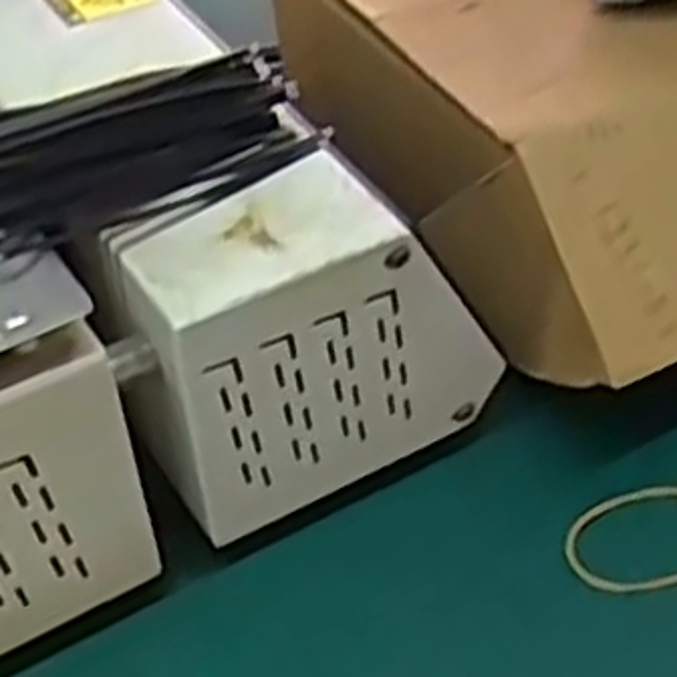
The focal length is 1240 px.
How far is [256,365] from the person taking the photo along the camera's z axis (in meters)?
0.317

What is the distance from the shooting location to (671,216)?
366 millimetres

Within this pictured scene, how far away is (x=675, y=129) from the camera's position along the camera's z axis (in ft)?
1.225

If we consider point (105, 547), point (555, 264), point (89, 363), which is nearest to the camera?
point (89, 363)

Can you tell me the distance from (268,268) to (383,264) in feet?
0.100

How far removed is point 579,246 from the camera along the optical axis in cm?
35.8

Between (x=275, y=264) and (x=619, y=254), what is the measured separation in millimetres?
110

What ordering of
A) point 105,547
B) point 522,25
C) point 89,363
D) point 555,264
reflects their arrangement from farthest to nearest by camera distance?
point 522,25, point 555,264, point 105,547, point 89,363

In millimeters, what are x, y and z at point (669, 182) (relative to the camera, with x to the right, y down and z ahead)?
(99, -47, 369)

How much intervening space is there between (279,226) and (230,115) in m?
0.045

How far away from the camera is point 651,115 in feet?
1.220

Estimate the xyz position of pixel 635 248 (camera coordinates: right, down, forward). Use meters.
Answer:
(0.087, -0.026, 0.361)

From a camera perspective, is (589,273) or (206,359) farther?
(589,273)

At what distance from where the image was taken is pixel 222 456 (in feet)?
1.084

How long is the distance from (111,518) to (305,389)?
6.0 cm

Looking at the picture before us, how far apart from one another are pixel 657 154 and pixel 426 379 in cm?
9.8

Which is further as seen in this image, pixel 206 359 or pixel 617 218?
pixel 617 218

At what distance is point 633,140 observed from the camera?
36.6 centimetres

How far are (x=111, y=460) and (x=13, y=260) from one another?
53mm

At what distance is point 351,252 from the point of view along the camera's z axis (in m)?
0.312

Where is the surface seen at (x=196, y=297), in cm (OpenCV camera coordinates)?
(-3.4, -1.0, 30.1)

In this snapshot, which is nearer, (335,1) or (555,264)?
(555,264)

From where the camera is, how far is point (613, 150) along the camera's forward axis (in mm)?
365
